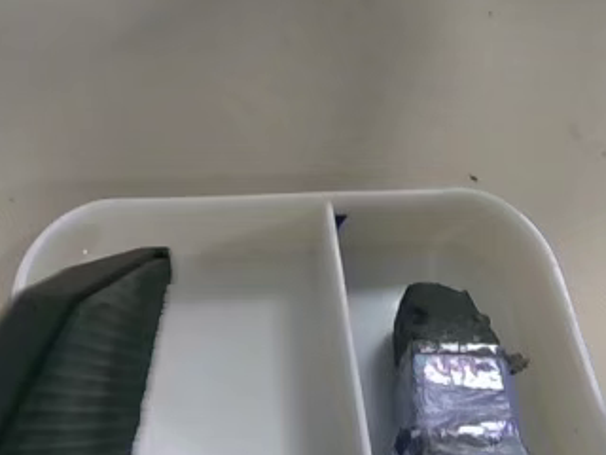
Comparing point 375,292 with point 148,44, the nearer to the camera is point 375,292.
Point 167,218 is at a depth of 156 millimeters.
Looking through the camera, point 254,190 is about 174 millimeters away.
